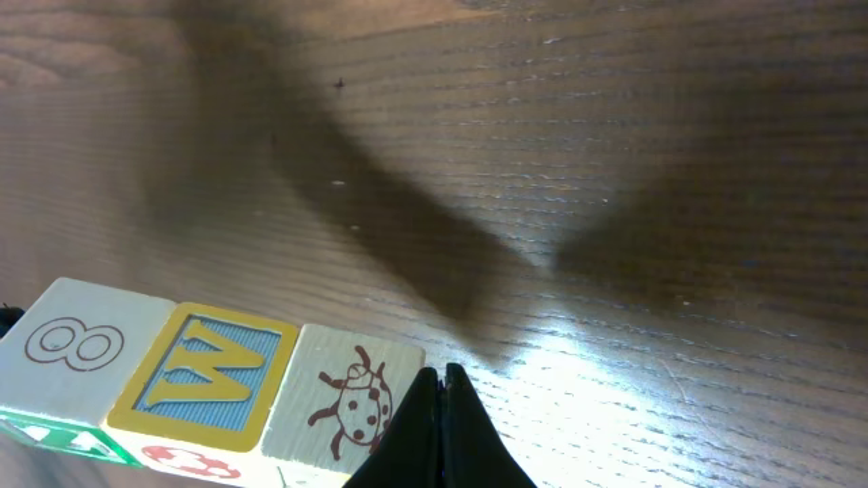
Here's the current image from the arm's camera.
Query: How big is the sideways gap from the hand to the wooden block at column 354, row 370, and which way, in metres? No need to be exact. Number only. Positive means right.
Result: -0.02
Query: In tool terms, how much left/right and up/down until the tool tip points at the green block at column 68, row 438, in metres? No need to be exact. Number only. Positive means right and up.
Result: [-0.08, -0.01]
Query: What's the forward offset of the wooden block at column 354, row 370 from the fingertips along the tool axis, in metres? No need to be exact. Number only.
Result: 0.01
